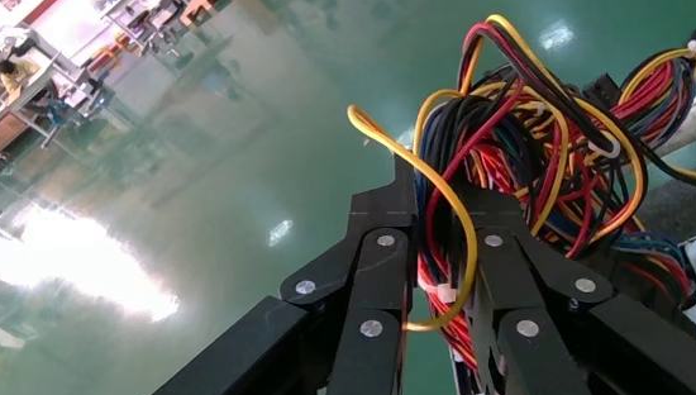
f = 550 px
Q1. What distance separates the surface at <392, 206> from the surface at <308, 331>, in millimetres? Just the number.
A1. 47

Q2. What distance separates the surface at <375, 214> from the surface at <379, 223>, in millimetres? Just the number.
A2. 4

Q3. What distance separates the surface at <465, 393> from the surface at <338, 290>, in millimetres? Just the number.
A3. 191

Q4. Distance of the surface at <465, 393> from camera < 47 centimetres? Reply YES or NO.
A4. YES.

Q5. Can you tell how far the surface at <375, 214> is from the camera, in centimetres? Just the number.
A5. 13.5

